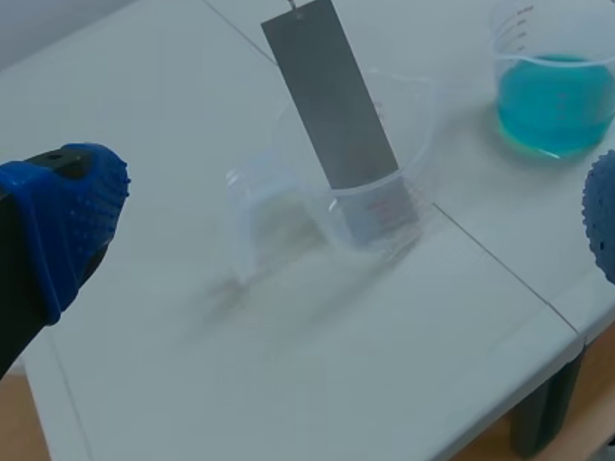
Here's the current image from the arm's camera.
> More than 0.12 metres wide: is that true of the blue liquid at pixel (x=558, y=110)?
no
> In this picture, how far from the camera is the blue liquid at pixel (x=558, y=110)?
36.4 centimetres
